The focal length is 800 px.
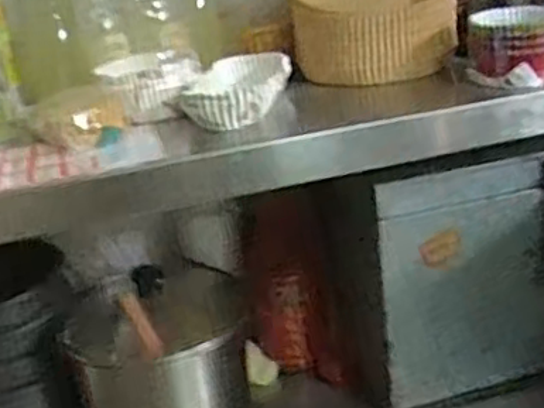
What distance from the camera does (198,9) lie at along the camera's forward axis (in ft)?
2.680

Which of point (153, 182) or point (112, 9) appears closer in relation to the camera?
point (112, 9)

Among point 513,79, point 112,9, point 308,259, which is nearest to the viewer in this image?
point 513,79

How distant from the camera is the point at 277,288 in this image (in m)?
0.852

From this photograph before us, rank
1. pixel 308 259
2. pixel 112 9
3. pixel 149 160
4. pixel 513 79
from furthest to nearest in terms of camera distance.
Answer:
1. pixel 308 259
2. pixel 112 9
3. pixel 513 79
4. pixel 149 160

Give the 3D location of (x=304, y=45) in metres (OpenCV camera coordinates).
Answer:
(0.030, -0.148, 0.750)

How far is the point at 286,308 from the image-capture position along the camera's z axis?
85.2 cm

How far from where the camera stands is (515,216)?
0.743 m

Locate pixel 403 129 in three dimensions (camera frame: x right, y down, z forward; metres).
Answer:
(0.120, -0.069, 0.739)

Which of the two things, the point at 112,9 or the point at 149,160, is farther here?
the point at 112,9

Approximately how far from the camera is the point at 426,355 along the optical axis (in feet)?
2.520

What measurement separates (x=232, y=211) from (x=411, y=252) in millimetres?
214

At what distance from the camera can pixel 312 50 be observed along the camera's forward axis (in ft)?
2.428

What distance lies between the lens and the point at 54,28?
0.741 meters

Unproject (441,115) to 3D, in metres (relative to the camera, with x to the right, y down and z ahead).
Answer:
(0.148, -0.078, 0.709)

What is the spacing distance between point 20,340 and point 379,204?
1.217ft

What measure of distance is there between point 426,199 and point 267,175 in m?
0.181

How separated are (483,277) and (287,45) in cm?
29.7

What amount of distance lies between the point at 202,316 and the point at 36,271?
199 mm

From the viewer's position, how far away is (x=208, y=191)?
871 mm

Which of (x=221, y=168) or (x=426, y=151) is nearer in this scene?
(x=426, y=151)

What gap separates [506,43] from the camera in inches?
26.12
